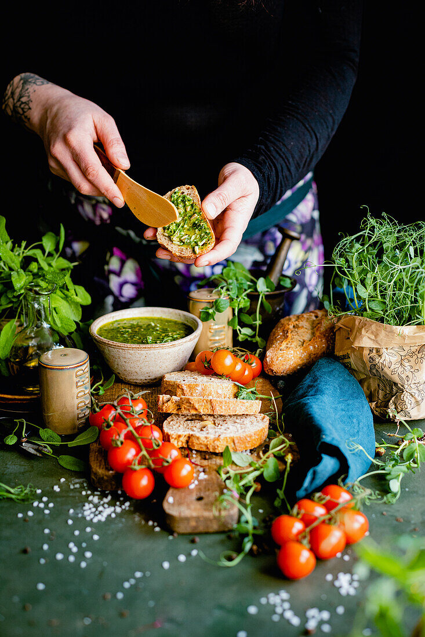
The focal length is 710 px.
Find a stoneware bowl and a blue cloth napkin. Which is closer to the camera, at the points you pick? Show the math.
Stoneware bowl: at (146, 355), depth ≈ 81.2 cm
Blue cloth napkin: at (328, 427), depth ≈ 69.4 cm
Compare the depths: 69.4 < 81.2
Answer: blue cloth napkin
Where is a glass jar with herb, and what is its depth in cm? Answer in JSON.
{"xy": [32, 339], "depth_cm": 81.4}
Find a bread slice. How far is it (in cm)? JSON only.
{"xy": [217, 431], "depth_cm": 72.3}
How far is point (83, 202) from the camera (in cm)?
103.5
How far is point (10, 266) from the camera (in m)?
0.848
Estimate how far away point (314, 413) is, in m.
0.715
